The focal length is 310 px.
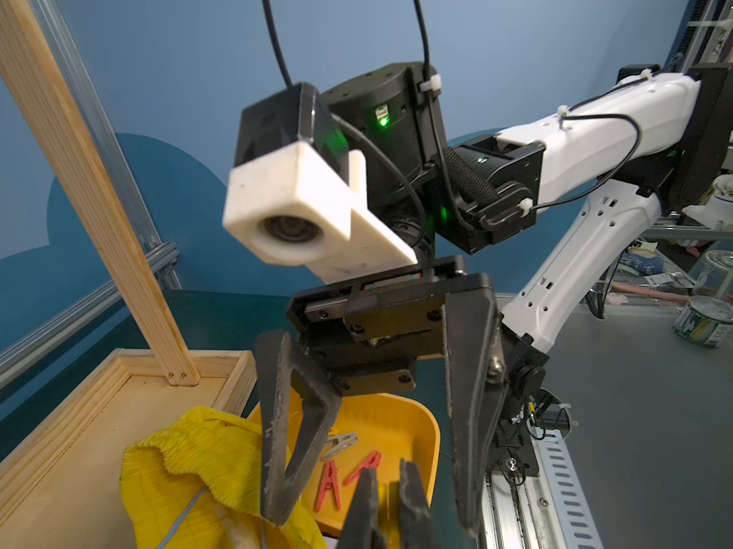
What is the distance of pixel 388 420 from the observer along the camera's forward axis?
42.6 centimetres

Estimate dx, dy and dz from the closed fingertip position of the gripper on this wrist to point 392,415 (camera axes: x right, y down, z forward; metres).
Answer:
(0.033, 0.130, 0.330)

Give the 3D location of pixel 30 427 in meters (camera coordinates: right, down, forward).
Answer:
(-0.487, 0.209, 0.461)

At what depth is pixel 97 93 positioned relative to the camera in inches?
24.85

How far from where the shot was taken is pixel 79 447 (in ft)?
1.404

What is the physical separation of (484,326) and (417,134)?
119mm

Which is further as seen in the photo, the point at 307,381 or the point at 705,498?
the point at 705,498

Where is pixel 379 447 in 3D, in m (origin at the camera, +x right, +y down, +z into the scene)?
(0.019, 0.226, 0.412)

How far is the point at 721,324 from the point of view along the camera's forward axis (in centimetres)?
51.1

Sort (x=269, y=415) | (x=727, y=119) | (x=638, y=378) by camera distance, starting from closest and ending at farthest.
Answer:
1. (x=269, y=415)
2. (x=727, y=119)
3. (x=638, y=378)

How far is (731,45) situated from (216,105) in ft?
2.591

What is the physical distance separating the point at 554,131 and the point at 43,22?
0.793 m

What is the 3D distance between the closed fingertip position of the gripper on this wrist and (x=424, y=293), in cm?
8.0

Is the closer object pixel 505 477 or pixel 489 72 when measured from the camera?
pixel 505 477

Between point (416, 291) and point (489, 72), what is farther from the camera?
point (489, 72)

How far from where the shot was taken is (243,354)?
0.500 m

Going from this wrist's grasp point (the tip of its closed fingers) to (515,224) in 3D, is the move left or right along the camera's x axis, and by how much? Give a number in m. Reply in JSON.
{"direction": "right", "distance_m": 0.106}

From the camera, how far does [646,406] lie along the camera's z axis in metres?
0.445

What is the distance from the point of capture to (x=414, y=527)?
0.064m

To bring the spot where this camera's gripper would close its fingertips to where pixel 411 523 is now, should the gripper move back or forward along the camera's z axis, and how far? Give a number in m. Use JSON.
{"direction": "back", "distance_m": 0.026}

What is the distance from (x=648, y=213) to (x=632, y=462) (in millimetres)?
309

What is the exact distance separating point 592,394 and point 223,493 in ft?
1.749

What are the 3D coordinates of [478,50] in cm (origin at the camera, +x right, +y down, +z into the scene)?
(17.8, -32.6, 49.6)

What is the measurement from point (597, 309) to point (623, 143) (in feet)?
1.508

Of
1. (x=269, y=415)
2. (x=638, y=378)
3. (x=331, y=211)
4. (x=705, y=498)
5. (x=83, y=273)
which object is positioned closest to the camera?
(x=331, y=211)

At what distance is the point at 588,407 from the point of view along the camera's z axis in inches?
17.57

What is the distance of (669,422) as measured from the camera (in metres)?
0.420
